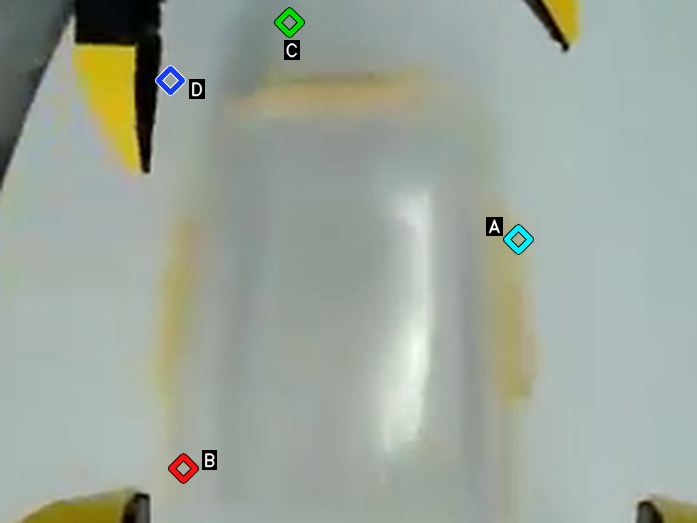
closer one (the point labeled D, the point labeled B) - The point labeled B
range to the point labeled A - 252 mm
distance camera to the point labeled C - 320 mm
